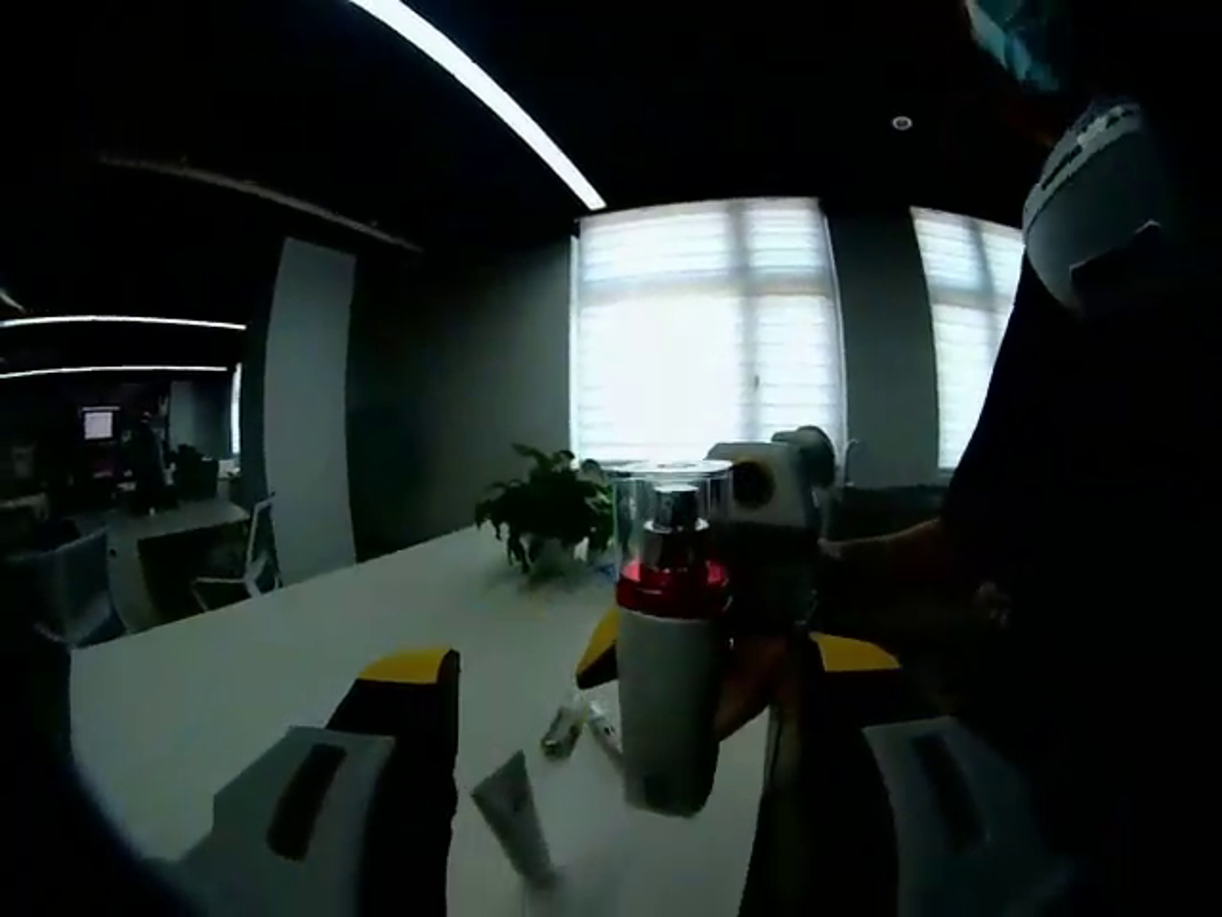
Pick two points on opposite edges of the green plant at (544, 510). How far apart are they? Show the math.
Real size ~ 29.7 cm
Edge pixels: (507, 551), (579, 474)
Size in the image = sqrt((579 - 507)**2 + (551 - 474)**2) = 105 px
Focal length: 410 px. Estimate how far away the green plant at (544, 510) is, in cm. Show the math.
Distance = focal length * real size / size in the image = 410 * 29.7 / 105 = 116.0 cm
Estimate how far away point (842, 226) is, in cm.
208.2
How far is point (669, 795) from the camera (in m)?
0.119
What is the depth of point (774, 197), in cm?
218.8
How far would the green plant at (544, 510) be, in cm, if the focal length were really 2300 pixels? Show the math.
Distance = focal length * real size / size in the image = 2300 * 29.7 / 105 = 650.6 cm
